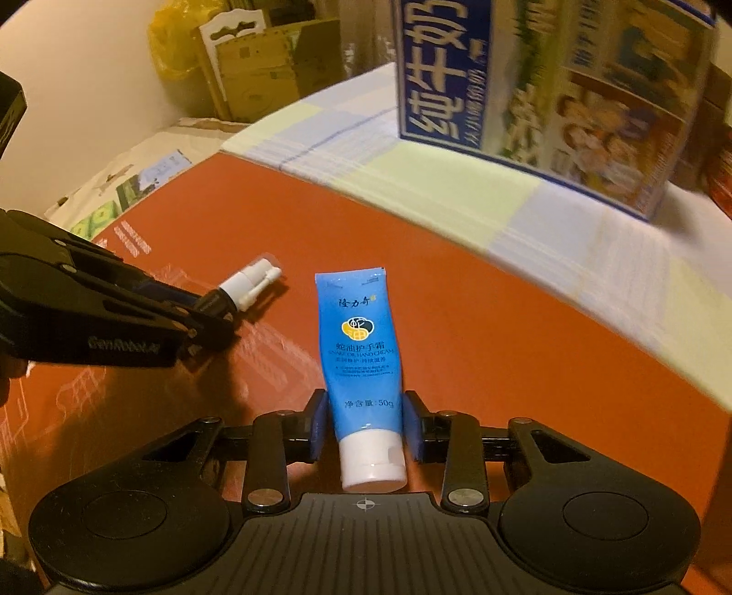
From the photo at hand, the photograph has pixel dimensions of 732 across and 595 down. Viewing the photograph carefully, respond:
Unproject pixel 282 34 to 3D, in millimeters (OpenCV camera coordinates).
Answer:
(-249, -862, 762)

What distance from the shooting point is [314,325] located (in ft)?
0.666

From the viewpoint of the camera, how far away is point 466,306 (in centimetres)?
20.4

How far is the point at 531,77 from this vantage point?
0.208 m

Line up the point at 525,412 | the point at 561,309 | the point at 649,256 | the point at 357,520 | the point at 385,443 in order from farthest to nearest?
1. the point at 649,256
2. the point at 561,309
3. the point at 525,412
4. the point at 385,443
5. the point at 357,520

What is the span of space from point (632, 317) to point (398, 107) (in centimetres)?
28.5

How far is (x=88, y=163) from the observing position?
40.81 inches

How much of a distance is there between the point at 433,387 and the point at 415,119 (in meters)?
0.269

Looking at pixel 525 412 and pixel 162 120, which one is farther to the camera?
pixel 162 120

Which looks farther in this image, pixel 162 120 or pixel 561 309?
pixel 162 120

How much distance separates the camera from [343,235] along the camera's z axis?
0.817 ft

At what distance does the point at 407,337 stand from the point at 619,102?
10.23 inches

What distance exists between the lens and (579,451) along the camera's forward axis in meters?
0.066

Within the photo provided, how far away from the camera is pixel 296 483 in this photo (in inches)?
5.83

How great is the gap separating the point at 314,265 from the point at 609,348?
0.670ft

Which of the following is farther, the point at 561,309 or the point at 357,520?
the point at 561,309

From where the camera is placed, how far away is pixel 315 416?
10.7 centimetres

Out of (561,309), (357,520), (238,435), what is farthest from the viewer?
(561,309)

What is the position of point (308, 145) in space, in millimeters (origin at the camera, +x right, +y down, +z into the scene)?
(-62, -187, 339)

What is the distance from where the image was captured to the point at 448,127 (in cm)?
29.2

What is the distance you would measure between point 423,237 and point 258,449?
0.661ft

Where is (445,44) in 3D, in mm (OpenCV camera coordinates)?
(70, -236, 222)

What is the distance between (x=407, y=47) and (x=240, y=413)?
32.2 centimetres
